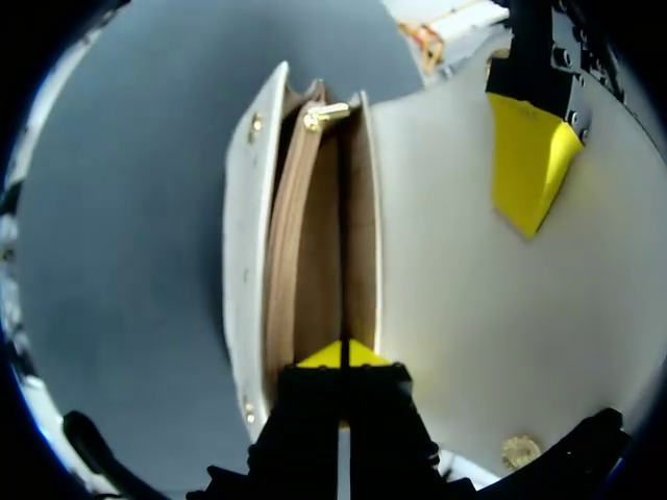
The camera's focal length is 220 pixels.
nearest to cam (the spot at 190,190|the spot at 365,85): the spot at 190,190
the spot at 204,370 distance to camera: 149 mm
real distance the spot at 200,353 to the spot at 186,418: 78 mm
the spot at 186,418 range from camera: 129 mm
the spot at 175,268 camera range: 142 mm
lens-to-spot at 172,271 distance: 140 mm
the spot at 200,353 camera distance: 149 mm
